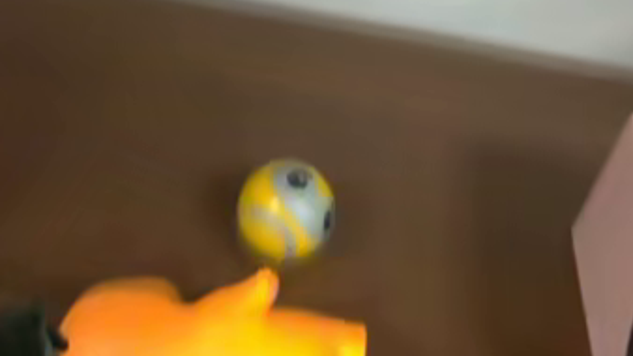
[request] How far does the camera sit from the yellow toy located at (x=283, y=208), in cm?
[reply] Looks like 34.0 centimetres.
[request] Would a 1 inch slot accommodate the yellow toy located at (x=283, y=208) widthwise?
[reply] nope
